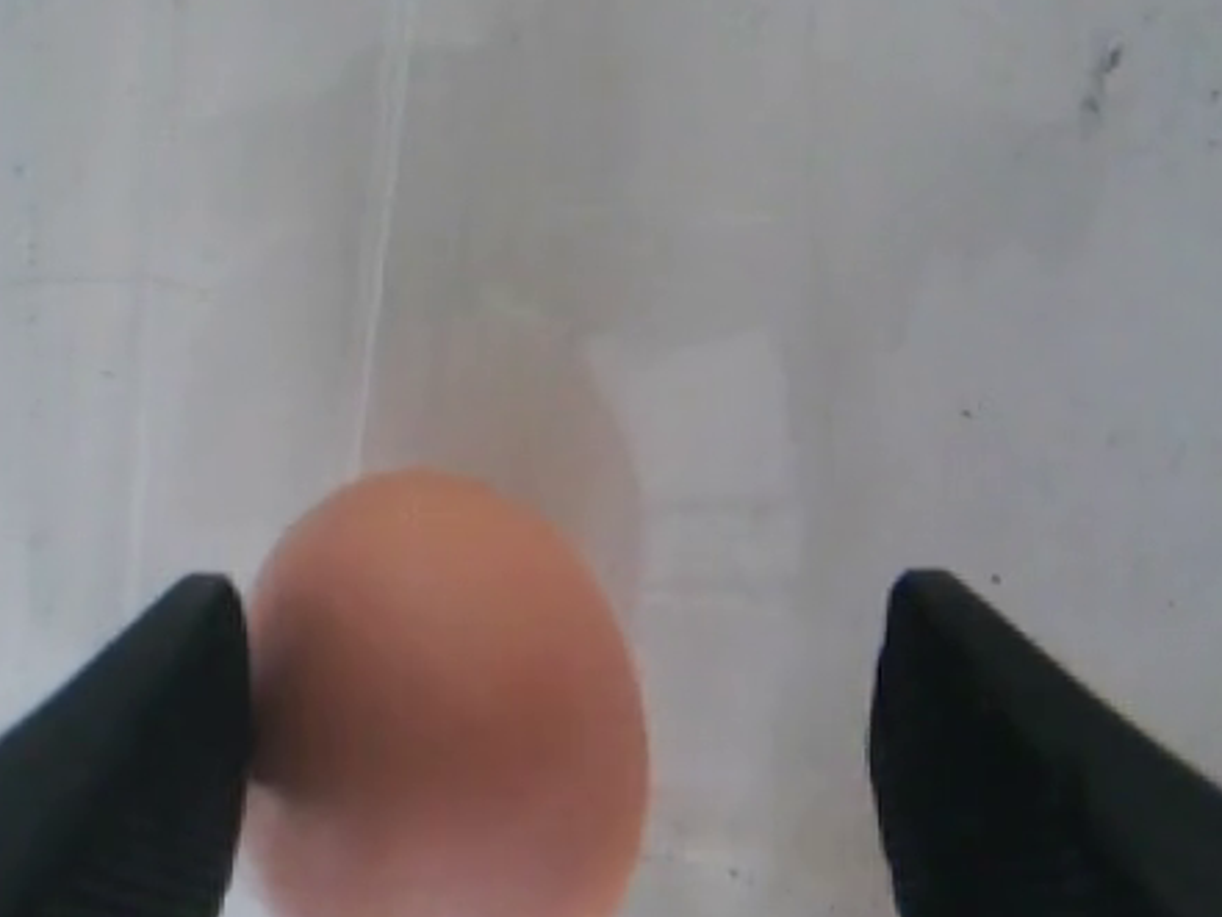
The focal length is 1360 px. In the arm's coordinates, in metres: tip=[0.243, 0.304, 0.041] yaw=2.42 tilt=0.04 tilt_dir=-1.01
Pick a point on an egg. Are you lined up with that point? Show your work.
Egg: at (450, 738)
Spot straight below the gripper: (572, 612)
Gap right in the picture ≈ -0.011 m
Gap up in the picture ≈ -0.007 m
Picture right, in the arm's axes = (cos(yaw), sin(yaw)) = (cos(2.42), sin(2.42)) = (-0.751, 0.661)
Picture up, in the arm's axes = (-sin(yaw), cos(yaw)) = (-0.661, -0.751)
Move = gap right × picture right + gap up × picture up = -0.011 × (-0.751, 0.661) + (-0.007) × (-0.661, -0.751) = (0.013, -0.002) m
Goal = tip + move = (0.243, 0.304) + (0.013, -0.002) = (0.256, 0.302) m
Distance to move = √(0.013² + (-0.002)²) = 0.013 m
Lined up (within 0.02 m)? 0.013 < 0.02, so yes
